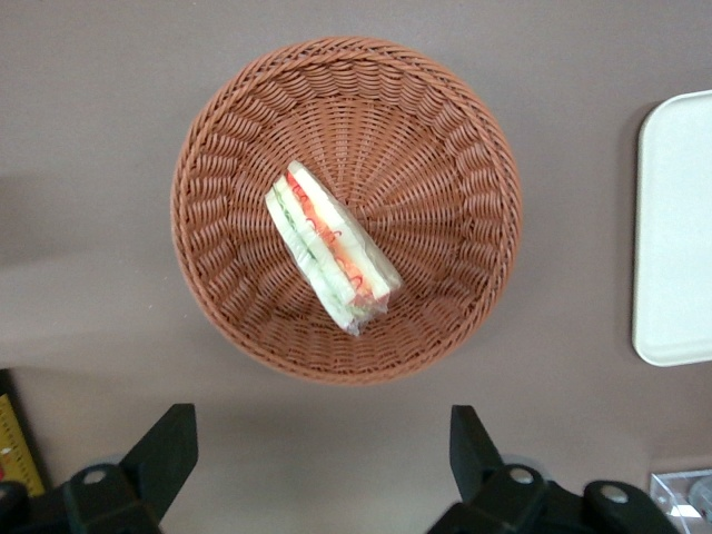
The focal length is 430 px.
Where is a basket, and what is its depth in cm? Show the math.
Pixel: (445, 167)
Edges: (171, 210), (521, 210)
Apparent size = 521 - 171 = 350 px
Actual size: about 28.7 cm
Depth = focal length * actual size / apparent size = 430 * 28.7 / 350 = 35.3 cm
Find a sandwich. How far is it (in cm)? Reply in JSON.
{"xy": [332, 248], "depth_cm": 32.7}
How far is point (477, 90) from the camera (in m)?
0.380
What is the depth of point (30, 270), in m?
0.428
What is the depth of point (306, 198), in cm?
35.0
